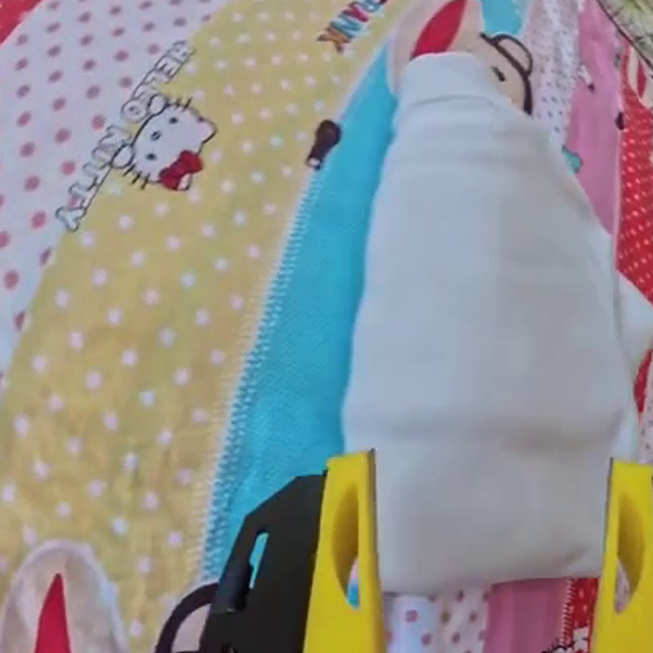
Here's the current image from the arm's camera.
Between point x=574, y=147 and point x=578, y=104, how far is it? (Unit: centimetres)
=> about 9.0 cm
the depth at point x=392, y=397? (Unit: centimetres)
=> about 25.5 cm
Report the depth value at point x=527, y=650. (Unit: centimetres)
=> about 27.5 cm
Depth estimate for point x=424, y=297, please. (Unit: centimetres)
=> about 27.8 cm
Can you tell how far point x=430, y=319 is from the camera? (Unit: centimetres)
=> about 27.3 cm
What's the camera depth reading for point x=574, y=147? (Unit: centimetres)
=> about 46.8 cm
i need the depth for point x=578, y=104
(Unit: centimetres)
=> about 50.1 cm
